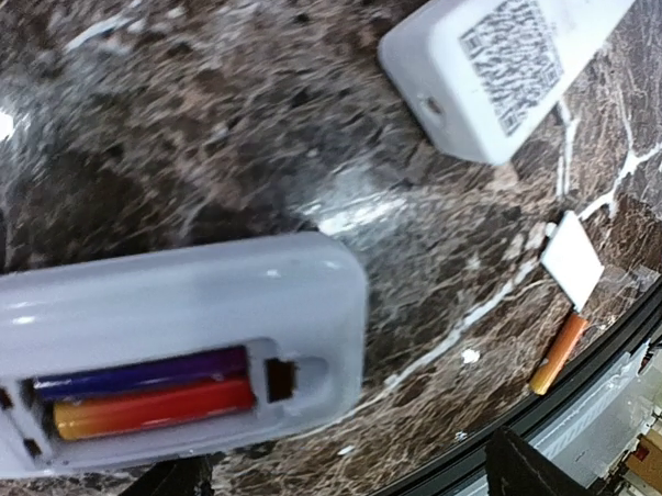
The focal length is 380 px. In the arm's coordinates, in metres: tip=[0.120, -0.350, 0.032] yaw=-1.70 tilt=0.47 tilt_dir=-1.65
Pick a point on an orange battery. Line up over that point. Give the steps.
Orange battery: pixel (576, 324)
Spot straight below the gripper: (321, 411)
Gap right in the picture ≈ 0.128 m
Gap up in the picture ≈ -0.007 m, after correcting for the viewing angle (in raw pixels, the point is above the landing spot)
Picture right, in the arm's axes = (cos(yaw), sin(yaw)) = (cos(-1.70), sin(-1.70)) = (-0.129, -0.992)
Picture up, in the arm's axes = (-sin(yaw), cos(yaw)) = (0.992, -0.129)
Move = gap right * picture right + gap up * picture up = 0.128 * (-0.129, -0.992) + (-0.007) * (0.992, -0.129) = (-0.023, -0.126) m
Goal = tip + move = (0.120, -0.350) + (-0.023, -0.126) = (0.097, -0.476) m
Length of the move = sqrt((-0.023)^2 + (-0.126)^2) = 0.128 m
Lined up before moving (within 0.02 m)? 0.128 >= 0.02, so no
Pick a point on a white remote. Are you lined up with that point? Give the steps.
White remote: pixel (481, 62)
Spot straight below the gripper: (321, 411)
Gap right in the picture ≈ 0.028 m
Gap up in the picture ≈ 0.095 m
Picture right, in the arm's axes = (cos(yaw), sin(yaw)) = (cos(-1.70), sin(-1.70)) = (-0.129, -0.992)
Picture up, in the arm's axes = (-sin(yaw), cos(yaw)) = (0.992, -0.129)
Move = gap right * picture right + gap up * picture up = 0.028 * (-0.129, -0.992) + 0.095 * (0.992, -0.129) = (0.091, -0.040) m
Goal = tip + move = (0.120, -0.350) + (0.091, -0.040) = (0.211, -0.390) m
Length of the move = sqrt(0.091^2 + (-0.040)^2) = 0.099 m
Lined up (within 0.02 m)? 0.099 >= 0.02, so no
